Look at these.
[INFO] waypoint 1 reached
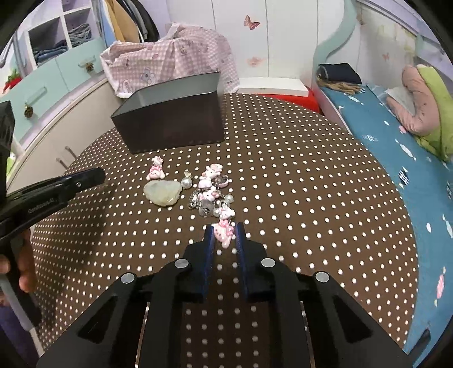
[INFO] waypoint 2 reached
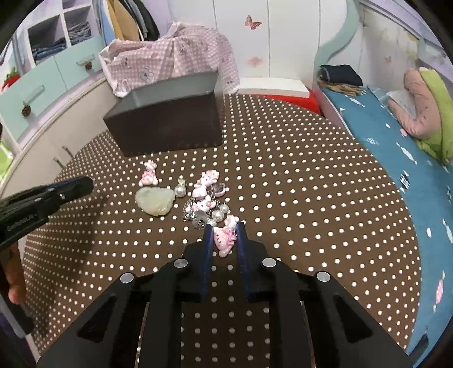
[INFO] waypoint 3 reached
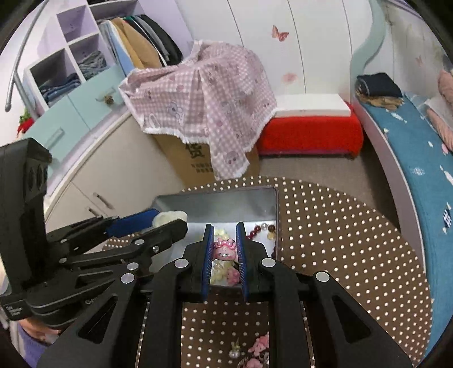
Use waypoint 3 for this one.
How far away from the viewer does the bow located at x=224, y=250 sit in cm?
11.6 cm.
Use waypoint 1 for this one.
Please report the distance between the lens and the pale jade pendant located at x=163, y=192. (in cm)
16.7 cm.
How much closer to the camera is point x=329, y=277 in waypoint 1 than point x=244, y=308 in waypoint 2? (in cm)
3.8 cm.
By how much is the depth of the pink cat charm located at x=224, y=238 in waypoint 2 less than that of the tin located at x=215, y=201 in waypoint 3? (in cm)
6.6 cm.
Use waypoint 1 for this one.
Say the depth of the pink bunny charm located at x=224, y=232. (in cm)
13.8 cm.
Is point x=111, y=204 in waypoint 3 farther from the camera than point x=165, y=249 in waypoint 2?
Yes.
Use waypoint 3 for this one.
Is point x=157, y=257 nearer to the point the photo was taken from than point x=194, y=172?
Yes.
